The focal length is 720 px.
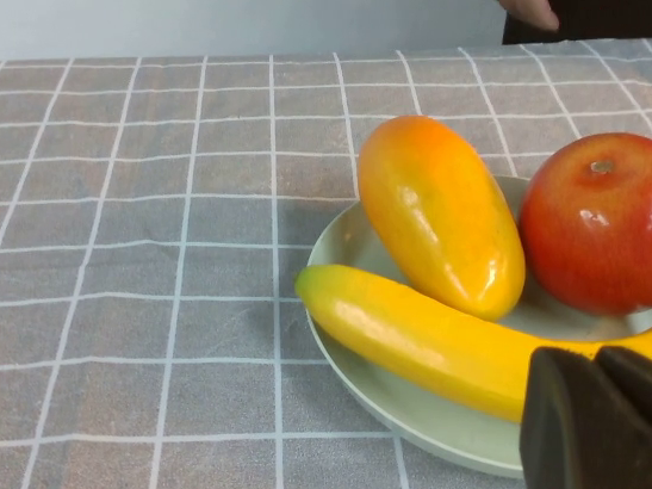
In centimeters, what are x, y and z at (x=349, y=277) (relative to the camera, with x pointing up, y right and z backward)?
(-1.5, 1.1, -32.1)

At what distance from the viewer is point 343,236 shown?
15.00 inches

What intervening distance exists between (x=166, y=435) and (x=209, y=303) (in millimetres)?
79

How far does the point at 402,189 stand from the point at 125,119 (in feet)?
0.809

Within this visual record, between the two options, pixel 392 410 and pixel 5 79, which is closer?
pixel 392 410

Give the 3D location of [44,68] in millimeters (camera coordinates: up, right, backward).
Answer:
(136, -217, -554)

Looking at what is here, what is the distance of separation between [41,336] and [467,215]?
214 millimetres

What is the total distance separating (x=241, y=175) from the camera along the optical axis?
0.452 m

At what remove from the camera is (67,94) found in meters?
0.525

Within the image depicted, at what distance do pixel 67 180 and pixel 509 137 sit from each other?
287 millimetres

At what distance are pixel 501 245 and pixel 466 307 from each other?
3.4 centimetres

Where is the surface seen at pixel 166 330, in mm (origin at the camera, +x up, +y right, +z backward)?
(-43, -79, -356)

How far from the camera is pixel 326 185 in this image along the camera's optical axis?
0.445 meters

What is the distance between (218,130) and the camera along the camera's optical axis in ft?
1.611

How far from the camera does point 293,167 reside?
459 mm

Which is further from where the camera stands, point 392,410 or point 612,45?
point 612,45

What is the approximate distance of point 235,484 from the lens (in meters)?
0.295

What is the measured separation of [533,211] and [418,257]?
0.200ft

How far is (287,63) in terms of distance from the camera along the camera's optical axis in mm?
561

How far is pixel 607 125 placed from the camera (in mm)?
495

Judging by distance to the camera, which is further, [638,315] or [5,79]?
[5,79]
